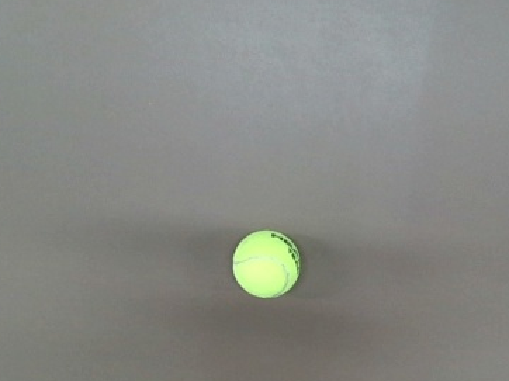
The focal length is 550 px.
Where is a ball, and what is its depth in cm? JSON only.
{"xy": [267, 263], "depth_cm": 49.0}
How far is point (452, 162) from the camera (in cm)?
54.7
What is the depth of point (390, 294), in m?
0.571
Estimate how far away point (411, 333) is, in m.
0.579
